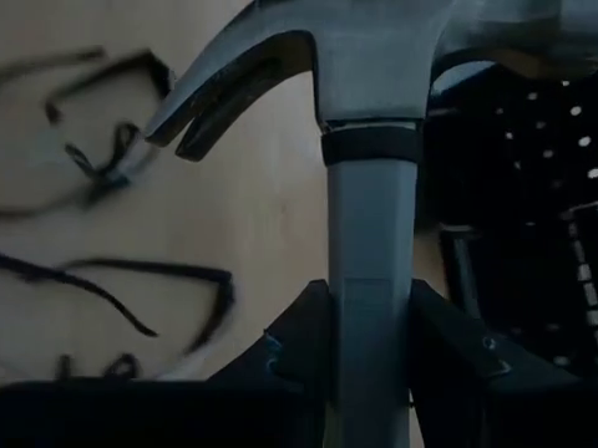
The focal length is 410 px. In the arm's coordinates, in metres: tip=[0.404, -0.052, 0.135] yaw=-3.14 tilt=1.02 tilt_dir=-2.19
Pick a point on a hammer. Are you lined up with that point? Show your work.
Hammer: at (378, 47)
Spot straight below the gripper: (153, 342)
Offset right in the image ~ -0.030 m (measured in the arm's xy plane; from this camera angle, the point appears right of the landing spot)
Offset up in the image ~ 0.043 m
Image right, in the arm's axes = (cos(yaw), sin(yaw)) = (cos(-3.14), sin(-3.14)) = (-1.000, -0.002)
Image up, in the arm's axes = (-sin(yaw), cos(yaw)) = (0.002, -1.000)
Move = offset right * image right + offset up * image up = -0.030 * (-1.000, -0.002) + 0.043 * (0.002, -1.000) = (0.030, -0.043) m
New position = tip + move = (0.404, -0.052) + (0.030, -0.043) = (0.434, -0.095) m
Length of the move = sqrt(0.030**2 + (-0.043)**2) = 0.052 m
Lined up (within 0.02 m)? 0.052 >= 0.02, so no
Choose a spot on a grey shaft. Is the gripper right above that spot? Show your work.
Grey shaft: at (371, 184)
Spot straight below the gripper: (153, 342)
Offset right in the image ~ -0.022 m (measured in the arm's xy plane; from this camera angle, the point appears right of the landing spot)
Offset up in the image ~ 0.017 m
Image right, in the arm's axes = (cos(yaw), sin(yaw)) = (cos(-3.14), sin(-3.14)) = (-1.000, -0.002)
Image up, in the arm's axes = (-sin(yaw), cos(yaw)) = (0.002, -1.000)
Move = offset right * image right + offset up * image up = -0.022 * (-1.000, -0.002) + 0.017 * (0.002, -1.000) = (0.022, -0.017) m
New position = tip + move = (0.404, -0.052) + (0.022, -0.017) = (0.426, -0.069) m
Length of the move = sqrt(0.022**2 + (-0.017)**2) = 0.028 m
Lined up (within 0.02 m)? 0.028 >= 0.02, so no
